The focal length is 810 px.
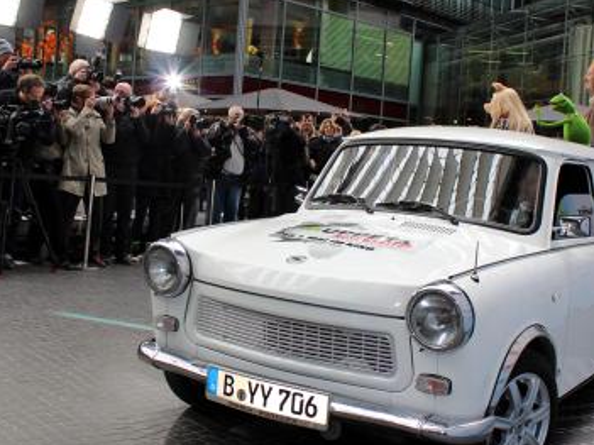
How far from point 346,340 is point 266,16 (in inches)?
1038

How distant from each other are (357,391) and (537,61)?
29.3 metres

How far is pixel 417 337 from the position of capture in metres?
3.71

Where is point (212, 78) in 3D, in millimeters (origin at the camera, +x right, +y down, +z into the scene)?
(-3094, -5258, 29388)

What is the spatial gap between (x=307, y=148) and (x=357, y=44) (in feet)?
64.7

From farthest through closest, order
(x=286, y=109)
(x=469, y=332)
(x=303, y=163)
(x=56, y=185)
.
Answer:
1. (x=286, y=109)
2. (x=303, y=163)
3. (x=56, y=185)
4. (x=469, y=332)

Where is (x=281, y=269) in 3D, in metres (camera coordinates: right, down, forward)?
(-0.08, 0.24, 4.07)

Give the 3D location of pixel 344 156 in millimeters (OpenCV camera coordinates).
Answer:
(338, -474, 5830)

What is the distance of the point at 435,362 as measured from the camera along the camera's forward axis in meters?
3.73

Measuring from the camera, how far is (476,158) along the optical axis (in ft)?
17.0

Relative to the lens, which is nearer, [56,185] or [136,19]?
[56,185]

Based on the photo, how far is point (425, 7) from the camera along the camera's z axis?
35831mm

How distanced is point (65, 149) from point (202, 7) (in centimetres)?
2101

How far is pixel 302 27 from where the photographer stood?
3015 centimetres

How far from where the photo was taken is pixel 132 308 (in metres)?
7.93

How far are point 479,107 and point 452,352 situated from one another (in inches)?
1267

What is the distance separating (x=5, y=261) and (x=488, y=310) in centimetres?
724

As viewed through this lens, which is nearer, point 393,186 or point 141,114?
point 393,186

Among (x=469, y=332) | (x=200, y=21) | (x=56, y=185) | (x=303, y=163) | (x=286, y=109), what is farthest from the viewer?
(x=200, y=21)

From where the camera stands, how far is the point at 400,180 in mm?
5336

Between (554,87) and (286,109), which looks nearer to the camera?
(286,109)

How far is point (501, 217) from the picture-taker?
4900 millimetres

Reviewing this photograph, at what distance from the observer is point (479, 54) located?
3438 centimetres
